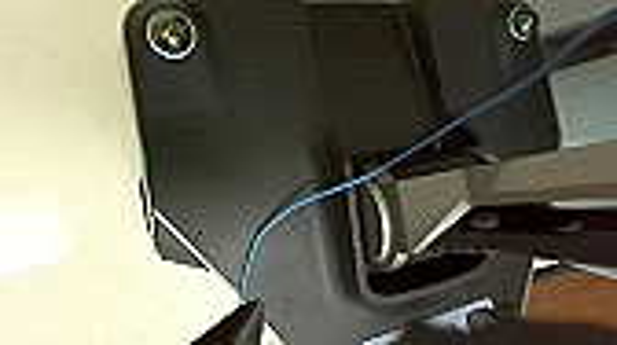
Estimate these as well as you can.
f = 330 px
- the point at (x=89, y=284) depth value (cm): 60.3
- camera-to-point at (x=240, y=111) distance (cm): 40.4
- real distance the point at (x=240, y=111) to the point at (x=141, y=115) (cm): 11.0
